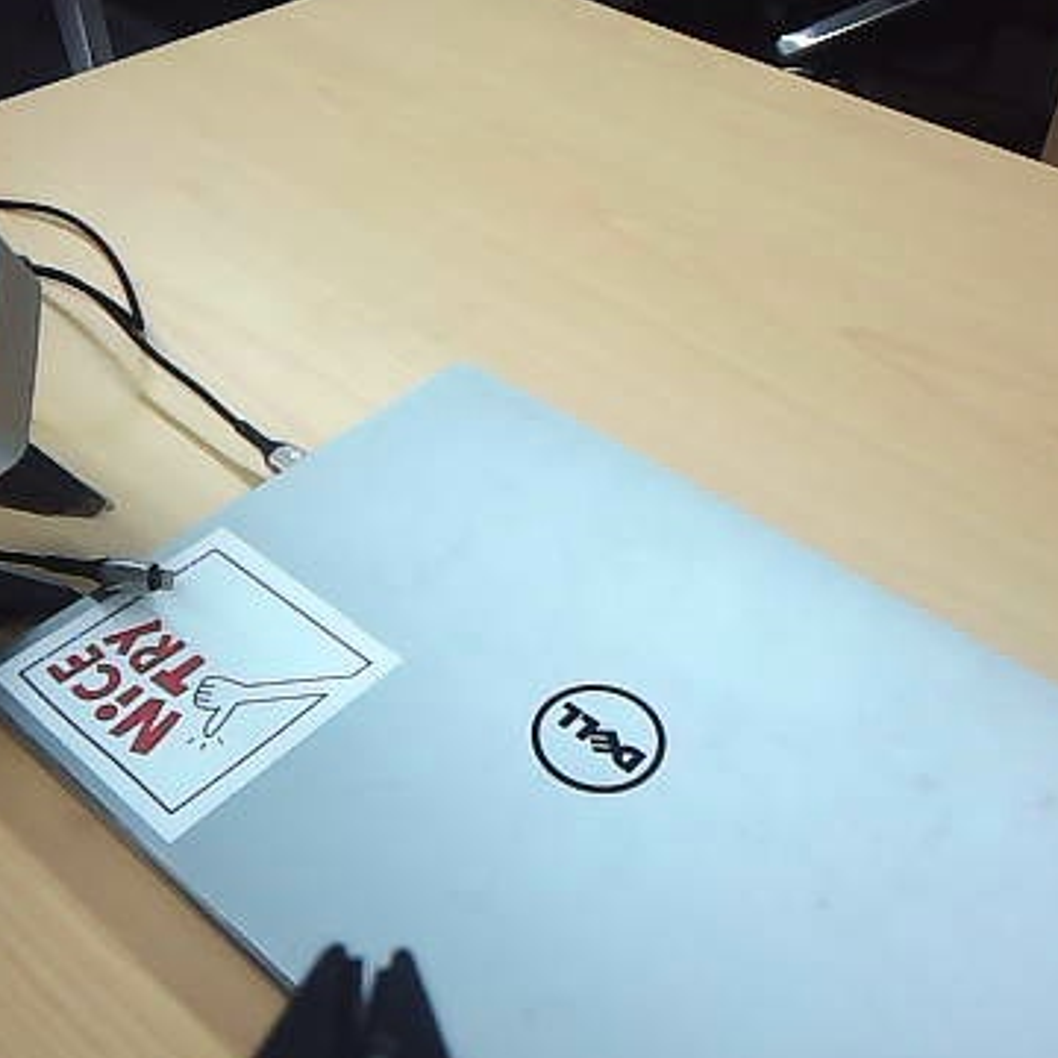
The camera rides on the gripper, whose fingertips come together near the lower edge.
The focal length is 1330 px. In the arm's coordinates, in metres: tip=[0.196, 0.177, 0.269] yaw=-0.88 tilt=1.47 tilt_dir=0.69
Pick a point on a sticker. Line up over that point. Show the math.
Sticker: at (192, 683)
Where the gripper would land: below the image
Gap right in the image ≈ -0.077 m
Gap up in the image ≈ 0.235 m
Image right, in the arm's axes = (cos(yaw), sin(yaw)) = (cos(-0.88), sin(-0.88)) = (0.637, -0.771)
Image up, in the arm's axes = (-sin(yaw), cos(yaw)) = (0.771, 0.637)
Move = gap right × image right + gap up × image up = -0.077 × (0.637, -0.771) + 0.235 × (0.771, 0.637) = (0.132, 0.209) m
New position = tip + move = (0.196, 0.177) + (0.132, 0.209) = (0.328, 0.386) m
Distance to move = √(0.132² + 0.209²) = 0.247 m
Lined up already (within 0.02 m)? 0.247 ≥ 0.02, so no
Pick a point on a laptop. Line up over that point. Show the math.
Laptop: at (765, 880)
Where the gripper would land: below the image
Gap right in the image ≈ 0.092 m
Gap up in the image ≈ 0.174 m
Image right, in the arm's axes = (cos(yaw), sin(yaw)) = (cos(-0.88), sin(-0.88)) = (0.637, -0.771)
Image up, in the arm's axes = (-sin(yaw), cos(yaw)) = (0.771, 0.637)
Move = gap right × image right + gap up × image up = 0.092 × (0.637, -0.771) + 0.174 × (0.771, 0.637) = (0.193, 0.040) m
New position = tip + move = (0.196, 0.177) + (0.193, 0.040) = (0.389, 0.217) m
Distance to move = √(0.193² + 0.040²) = 0.197 m
Lined up already (within 0.02 m)? 0.197 ≥ 0.02, so no
